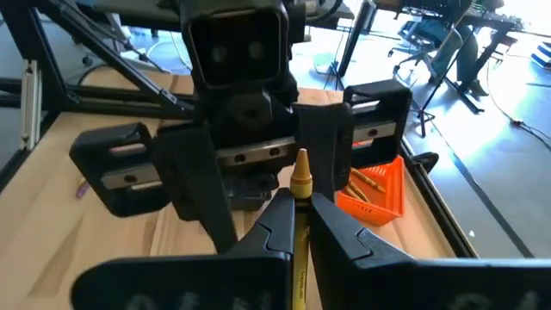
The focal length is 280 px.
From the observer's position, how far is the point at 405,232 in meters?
0.493

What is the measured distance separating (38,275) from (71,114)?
330 mm

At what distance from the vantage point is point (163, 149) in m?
0.133

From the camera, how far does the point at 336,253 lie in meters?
0.069

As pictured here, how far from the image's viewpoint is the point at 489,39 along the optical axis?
103.27 inches

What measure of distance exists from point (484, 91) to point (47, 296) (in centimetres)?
368.6

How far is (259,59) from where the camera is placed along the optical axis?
14.3cm

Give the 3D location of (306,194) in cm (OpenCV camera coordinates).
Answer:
(0.9, 1.4, 10.1)

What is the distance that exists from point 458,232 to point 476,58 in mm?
2985

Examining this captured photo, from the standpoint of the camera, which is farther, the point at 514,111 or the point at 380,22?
the point at 380,22

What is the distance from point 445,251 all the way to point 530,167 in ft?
8.060

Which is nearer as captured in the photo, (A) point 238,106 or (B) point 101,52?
(A) point 238,106

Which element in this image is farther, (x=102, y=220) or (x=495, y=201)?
(x=495, y=201)

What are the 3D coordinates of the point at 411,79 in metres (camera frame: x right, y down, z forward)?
(1.390, -0.807, 2.962)

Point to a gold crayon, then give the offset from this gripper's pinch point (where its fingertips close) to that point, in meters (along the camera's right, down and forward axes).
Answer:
(300, 186), offset (-0.004, -0.007, -0.009)

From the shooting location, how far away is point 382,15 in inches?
131.95

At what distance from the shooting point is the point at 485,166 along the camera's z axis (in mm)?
2138

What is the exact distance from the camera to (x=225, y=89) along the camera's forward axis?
0.489ft
